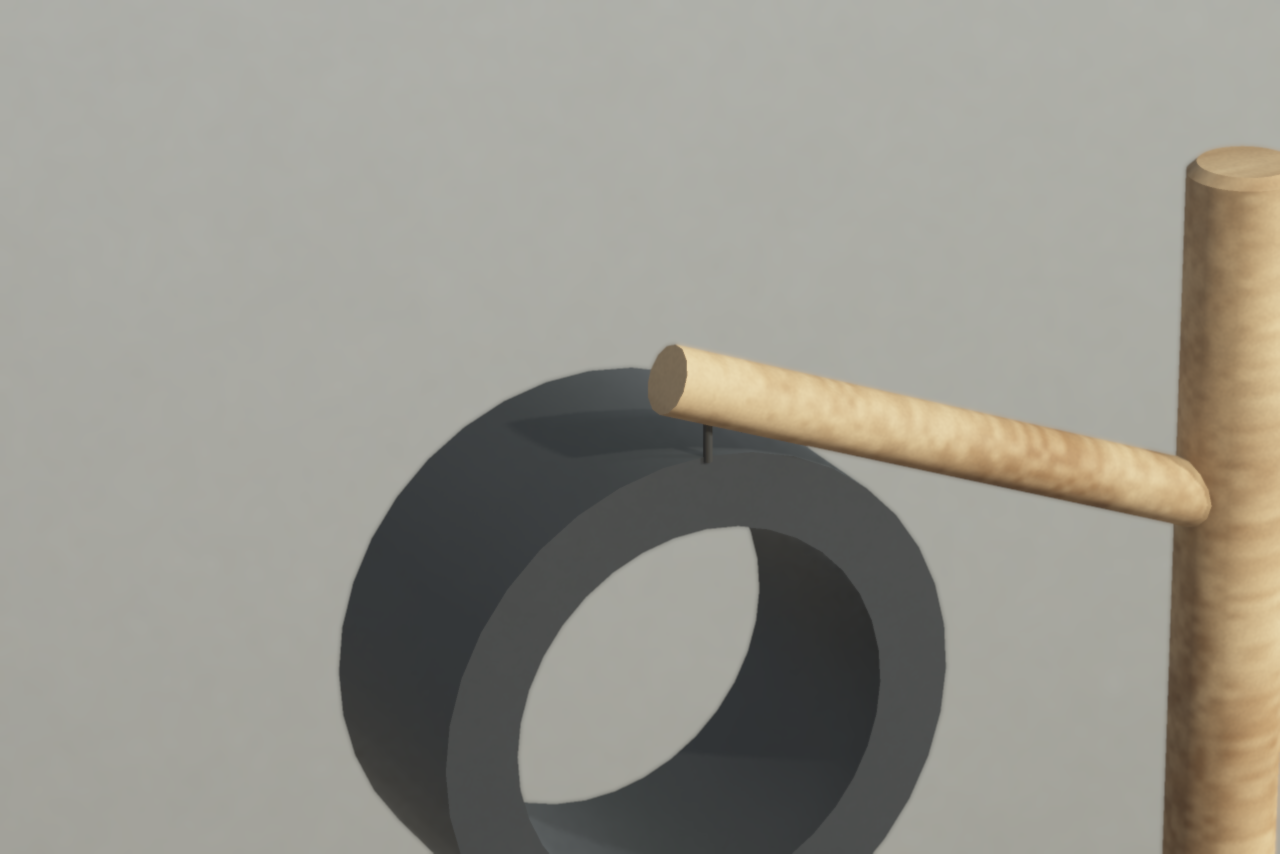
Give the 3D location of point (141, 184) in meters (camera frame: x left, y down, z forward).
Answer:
(0.324, -0.158, 3.035)

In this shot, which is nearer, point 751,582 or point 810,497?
point 810,497

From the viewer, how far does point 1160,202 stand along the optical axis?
10.553 ft

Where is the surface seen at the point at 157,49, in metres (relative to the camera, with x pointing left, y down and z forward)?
(0.310, -0.243, 3.003)

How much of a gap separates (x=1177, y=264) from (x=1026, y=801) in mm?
416

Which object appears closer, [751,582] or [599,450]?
[599,450]

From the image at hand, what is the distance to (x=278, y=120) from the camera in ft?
9.977

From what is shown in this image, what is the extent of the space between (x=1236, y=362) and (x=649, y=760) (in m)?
2.415

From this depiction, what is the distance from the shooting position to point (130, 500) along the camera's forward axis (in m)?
3.115

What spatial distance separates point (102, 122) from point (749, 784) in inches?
84.82

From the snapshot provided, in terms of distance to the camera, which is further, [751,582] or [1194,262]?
[751,582]

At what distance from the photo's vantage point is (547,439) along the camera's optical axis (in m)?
0.862

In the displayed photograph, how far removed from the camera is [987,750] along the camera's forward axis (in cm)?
334.5

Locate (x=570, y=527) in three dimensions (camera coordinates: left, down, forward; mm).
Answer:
(12, 18, 837)

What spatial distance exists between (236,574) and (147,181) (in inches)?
11.38

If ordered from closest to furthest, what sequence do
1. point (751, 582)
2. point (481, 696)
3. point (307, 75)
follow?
point (481, 696) < point (307, 75) < point (751, 582)

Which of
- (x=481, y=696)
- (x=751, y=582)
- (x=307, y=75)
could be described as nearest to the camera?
(x=481, y=696)

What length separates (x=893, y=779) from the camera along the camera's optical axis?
0.891 metres

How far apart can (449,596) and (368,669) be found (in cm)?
3.0

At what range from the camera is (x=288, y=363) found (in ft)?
10.188

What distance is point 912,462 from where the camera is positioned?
0.861 meters

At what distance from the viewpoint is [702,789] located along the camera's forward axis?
35.94 inches

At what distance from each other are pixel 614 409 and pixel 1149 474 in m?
0.104
